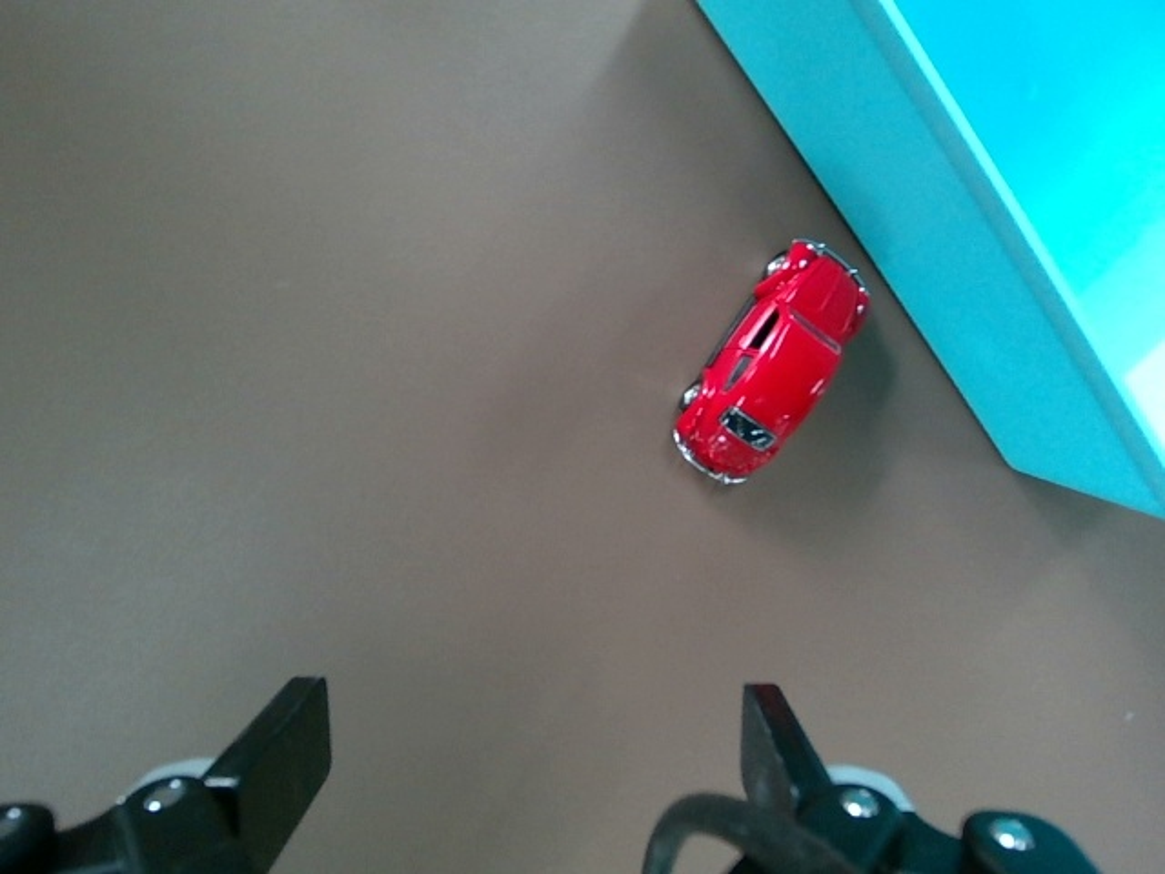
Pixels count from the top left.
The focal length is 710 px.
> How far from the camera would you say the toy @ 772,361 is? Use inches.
about 10.0 inches
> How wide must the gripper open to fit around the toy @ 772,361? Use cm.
about 4.1 centimetres
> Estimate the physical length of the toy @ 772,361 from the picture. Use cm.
about 9.3 centimetres
